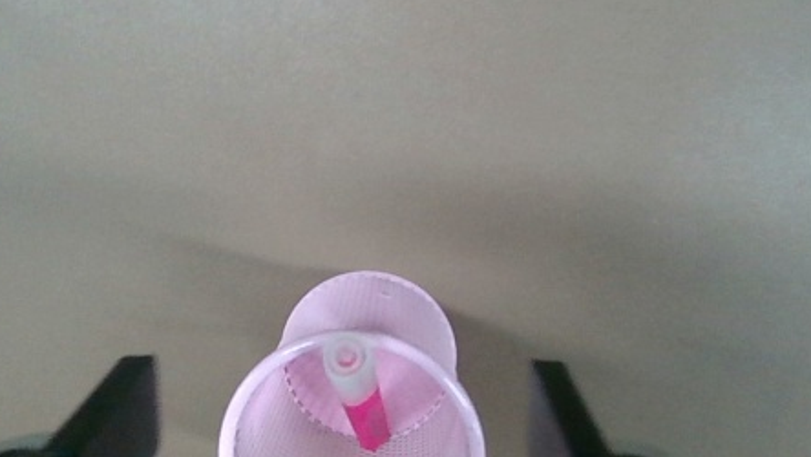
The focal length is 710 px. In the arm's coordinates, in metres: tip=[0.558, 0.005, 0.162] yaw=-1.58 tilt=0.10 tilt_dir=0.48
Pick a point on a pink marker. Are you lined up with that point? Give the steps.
Pink marker: pixel (351, 371)
Spot straight below the gripper: (363, 338)
Offset right in the picture ≈ -0.002 m
Offset up in the picture ≈ -0.007 m
Picture right, in the arm's axes = (cos(yaw), sin(yaw)) = (cos(-1.58), sin(-1.58)) = (-0.009, -1.000)
Picture up, in the arm's axes = (-sin(yaw), cos(yaw)) = (1.000, -0.009)
Move = offset right × picture right + offset up × picture up = -0.002 × (-0.009, -1.000) + (-0.007) × (1.000, -0.009) = (-0.007, 0.002) m
Goal = tip + move = (0.558, 0.005) + (-0.007, 0.002) = (0.551, 0.007) m
Length of the move = √((-0.007)² + 0.002²) = 0.007 m
Lined up (within 0.02 m)? 0.007 < 0.02, so yes
